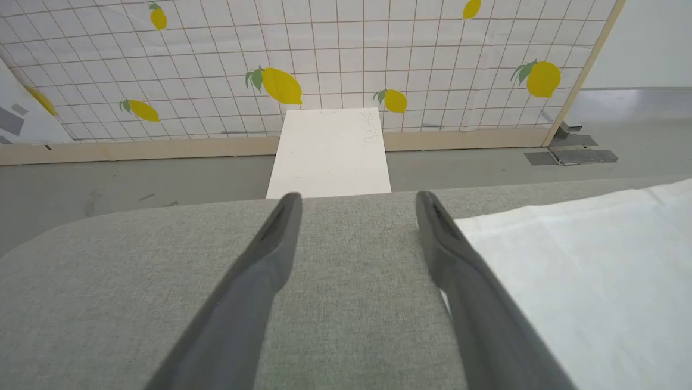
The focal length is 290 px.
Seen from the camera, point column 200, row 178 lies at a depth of 0.78 m.
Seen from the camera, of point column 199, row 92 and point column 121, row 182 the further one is point column 121, row 182.
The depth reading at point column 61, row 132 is 0.73 m.
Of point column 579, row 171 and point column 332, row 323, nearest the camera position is point column 332, row 323.
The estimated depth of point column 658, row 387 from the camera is 0.13 m.
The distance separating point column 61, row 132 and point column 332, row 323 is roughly 0.96 m.
